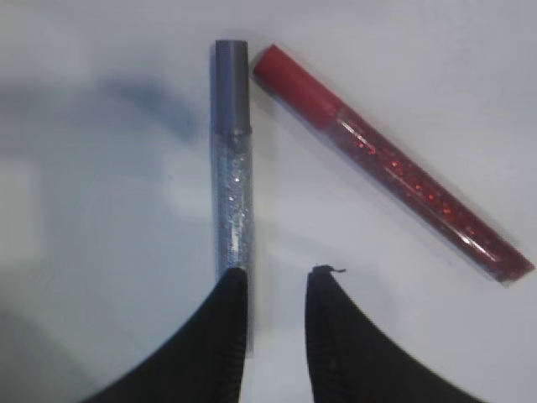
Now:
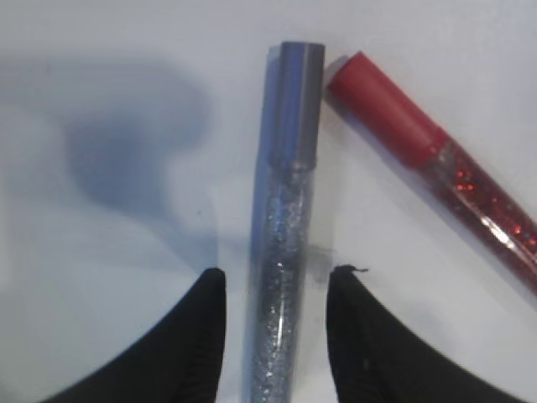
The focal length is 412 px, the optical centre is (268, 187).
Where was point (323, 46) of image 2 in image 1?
[246, 42]
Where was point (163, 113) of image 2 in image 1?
[135, 99]
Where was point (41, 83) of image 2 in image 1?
[43, 82]
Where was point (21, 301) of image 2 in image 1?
[40, 251]
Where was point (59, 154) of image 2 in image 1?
[60, 135]
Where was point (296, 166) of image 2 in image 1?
[235, 132]
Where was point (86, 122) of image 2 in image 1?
[78, 110]
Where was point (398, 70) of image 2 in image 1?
[306, 56]
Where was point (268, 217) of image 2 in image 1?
[218, 172]
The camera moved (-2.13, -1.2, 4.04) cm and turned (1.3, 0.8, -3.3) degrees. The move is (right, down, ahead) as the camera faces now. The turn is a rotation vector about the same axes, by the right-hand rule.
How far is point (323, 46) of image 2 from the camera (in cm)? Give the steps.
Same point in image 1: (246, 42)
Lens distortion: small
With the camera's turn undone = (246, 42) rotated by (-1.3, -0.8, 3.3) degrees = (248, 51)
Disparity in x = 248 - 323 = -75 px
Pixels from centre = 248 - 268 = -20 px
Depth = (focal length * move right - pixels from centre * move ahead) / disparity = (412 * (-2.13) - (-20) * 4.04) / (-75) = (-877.56 - (-80.8)) / (-75) = -796.76 / (-75) = 10.6 cm
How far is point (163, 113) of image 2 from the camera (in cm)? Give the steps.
Same point in image 1: (135, 99)
Lens distortion: small
With the camera's turn undone = (135, 99) rotated by (-1.3, -0.8, 3.3) degrees = (134, 101)
Disparity in x = 134 - 163 = -29 px
Pixels from centre = 134 - 268 = -134 px
Depth = (focal length * move right - pixels from centre * move ahead) / disparity = (412 * (-2.13) - (-134) * 4.04) / (-29) = (-877.56 - (-541.36)) / (-29) = -336.2 / (-29) = 11.6 cm
